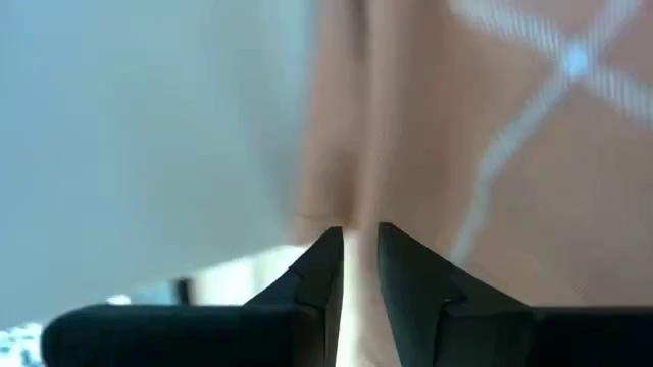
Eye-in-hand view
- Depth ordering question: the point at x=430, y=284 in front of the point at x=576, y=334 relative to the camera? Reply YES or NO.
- NO
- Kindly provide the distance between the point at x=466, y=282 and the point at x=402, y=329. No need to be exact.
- 22 mm
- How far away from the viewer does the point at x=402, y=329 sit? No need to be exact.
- 80 mm
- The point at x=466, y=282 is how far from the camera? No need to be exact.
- 68 mm
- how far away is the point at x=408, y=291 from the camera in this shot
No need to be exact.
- 75 mm
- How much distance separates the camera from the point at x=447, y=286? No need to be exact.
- 66 mm
